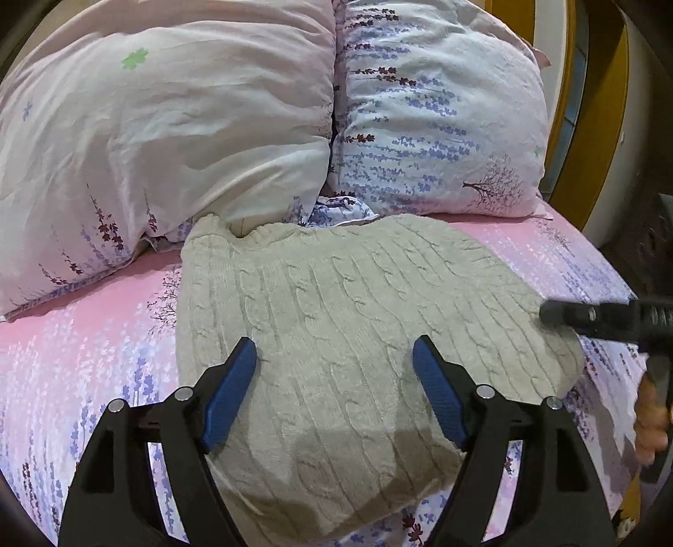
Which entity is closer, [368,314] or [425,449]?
[425,449]

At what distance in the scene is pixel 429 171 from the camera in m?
0.265

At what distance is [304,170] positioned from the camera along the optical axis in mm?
233

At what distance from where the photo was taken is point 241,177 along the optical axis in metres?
0.200

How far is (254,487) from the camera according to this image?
0.074 meters

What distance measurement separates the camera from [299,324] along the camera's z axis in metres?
0.129

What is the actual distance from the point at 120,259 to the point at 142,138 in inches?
5.13

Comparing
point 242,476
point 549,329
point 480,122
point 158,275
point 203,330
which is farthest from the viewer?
point 480,122

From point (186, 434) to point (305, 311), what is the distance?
0.090 m

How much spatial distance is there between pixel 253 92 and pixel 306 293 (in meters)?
0.167

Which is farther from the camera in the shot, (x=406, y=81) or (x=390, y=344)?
(x=406, y=81)

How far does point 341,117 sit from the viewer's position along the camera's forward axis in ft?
0.847

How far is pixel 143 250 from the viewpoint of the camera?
0.714 ft

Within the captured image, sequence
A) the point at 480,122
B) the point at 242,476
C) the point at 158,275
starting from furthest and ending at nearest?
the point at 480,122 > the point at 158,275 > the point at 242,476

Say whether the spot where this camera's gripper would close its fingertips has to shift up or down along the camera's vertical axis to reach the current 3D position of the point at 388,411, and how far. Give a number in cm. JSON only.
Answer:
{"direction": "down", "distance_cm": 2.7}

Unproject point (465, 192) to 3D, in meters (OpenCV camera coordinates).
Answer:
(0.163, -0.103, 0.288)

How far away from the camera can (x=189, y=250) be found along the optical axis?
0.559ft

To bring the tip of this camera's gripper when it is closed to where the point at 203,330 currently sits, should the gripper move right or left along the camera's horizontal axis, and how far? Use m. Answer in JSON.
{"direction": "left", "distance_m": 0.067}

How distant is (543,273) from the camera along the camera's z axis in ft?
0.866

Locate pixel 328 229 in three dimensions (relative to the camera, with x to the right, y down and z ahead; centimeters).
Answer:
(-0.6, -3.7, 21.3)

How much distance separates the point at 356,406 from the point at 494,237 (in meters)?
0.315

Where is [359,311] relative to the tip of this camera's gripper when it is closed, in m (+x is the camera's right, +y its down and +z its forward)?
(0.013, -0.014, 0.010)

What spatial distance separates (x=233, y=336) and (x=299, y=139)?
0.637 feet

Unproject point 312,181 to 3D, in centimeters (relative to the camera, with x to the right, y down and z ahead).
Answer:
(-2.3, -9.1, 24.7)

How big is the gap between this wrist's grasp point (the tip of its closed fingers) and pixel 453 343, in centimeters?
6.6

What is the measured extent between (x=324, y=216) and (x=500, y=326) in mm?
201
